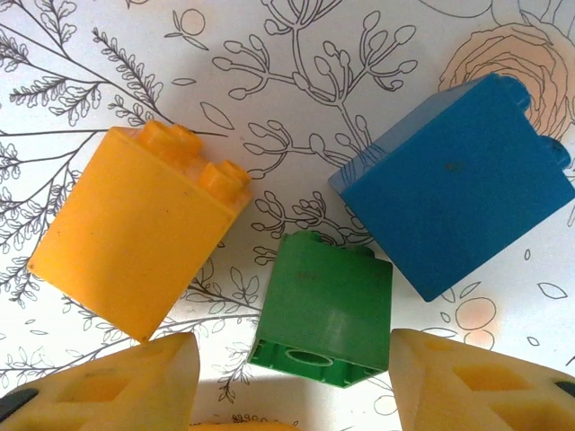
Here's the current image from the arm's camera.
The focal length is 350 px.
**Question:** Teleop here, how wide is the orange brick at 135,238 so I can set the jaws?
(A) 31 mm (B) 17 mm
**Answer:** (A) 31 mm

**Question:** I'm curious how wide the green brick at 323,305 is.
(A) 32 mm (B) 17 mm
**Answer:** (A) 32 mm

**Question:** Now find how far the blue brick at 457,184 is from the orange brick at 135,238.
(A) 68 mm (B) 100 mm
**Answer:** (A) 68 mm

